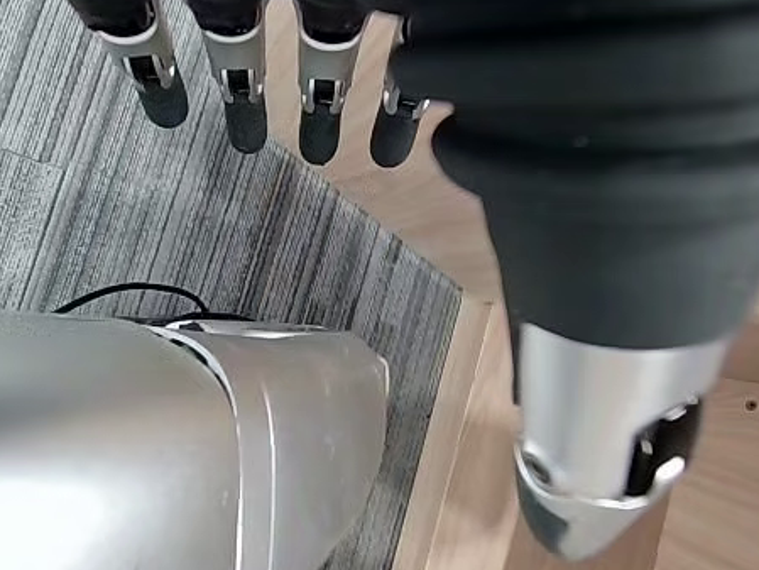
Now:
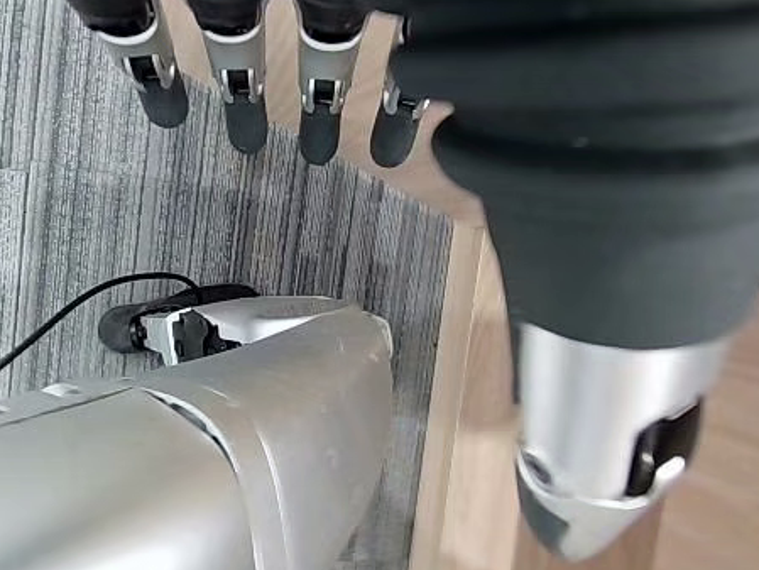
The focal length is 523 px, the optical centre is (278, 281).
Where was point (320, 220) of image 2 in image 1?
[335, 269]
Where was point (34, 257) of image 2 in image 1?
[51, 253]
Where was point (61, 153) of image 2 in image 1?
[101, 159]
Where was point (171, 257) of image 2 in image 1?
[185, 278]
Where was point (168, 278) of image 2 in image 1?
[178, 293]
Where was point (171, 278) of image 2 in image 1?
[181, 294]
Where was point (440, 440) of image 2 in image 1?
[424, 509]
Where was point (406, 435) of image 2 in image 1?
[387, 506]
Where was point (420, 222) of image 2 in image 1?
[430, 290]
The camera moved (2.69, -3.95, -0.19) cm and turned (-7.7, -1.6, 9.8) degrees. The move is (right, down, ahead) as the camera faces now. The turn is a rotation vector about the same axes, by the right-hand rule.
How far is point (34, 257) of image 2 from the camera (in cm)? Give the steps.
Same point in image 1: (51, 253)
Lens distortion: small
Without the rotation = (51, 253) rotated by (7.7, 1.6, -9.8) degrees = (58, 221)
Parallax in y = 221 - 257 = -36 px
Pixels from centre = 221 - 281 = -60 px
Depth = (focal length × move down - pixels from centre × move ahead) / parallax = (523 × (-3.95) - (-60) × (-0.19)) / (-36) = (-2065.85 - 11.4) / (-36) = -2077.25 / (-36) = 57.7 cm
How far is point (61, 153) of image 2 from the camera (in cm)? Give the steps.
Same point in image 1: (101, 159)
Lens distortion: small
Without the rotation = (101, 159) rotated by (7.7, 1.6, -9.8) degrees = (86, 116)
Parallax in y = 116 - 153 = -37 px
Pixels from centre = 116 - 281 = -165 px
Depth = (focal length × move down - pixels from centre × move ahead) / parallax = (523 × (-3.95) - (-165) × (-0.19)) / (-37) = (-2065.85 - 31.35) / (-37) = -2097.2 / (-37) = 56.7 cm
